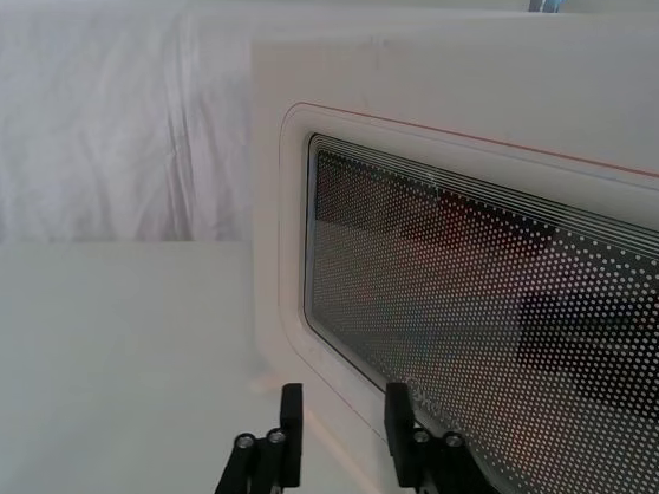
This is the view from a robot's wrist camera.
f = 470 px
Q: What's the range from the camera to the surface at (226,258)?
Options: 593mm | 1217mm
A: 593mm
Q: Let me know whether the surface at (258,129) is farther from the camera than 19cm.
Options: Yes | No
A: Yes
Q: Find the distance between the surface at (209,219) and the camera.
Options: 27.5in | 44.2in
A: 27.5in
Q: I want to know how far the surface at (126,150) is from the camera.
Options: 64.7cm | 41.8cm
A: 64.7cm
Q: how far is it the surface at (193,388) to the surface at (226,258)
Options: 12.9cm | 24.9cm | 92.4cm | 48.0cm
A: 24.9cm
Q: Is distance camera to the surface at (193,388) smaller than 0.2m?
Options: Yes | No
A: No
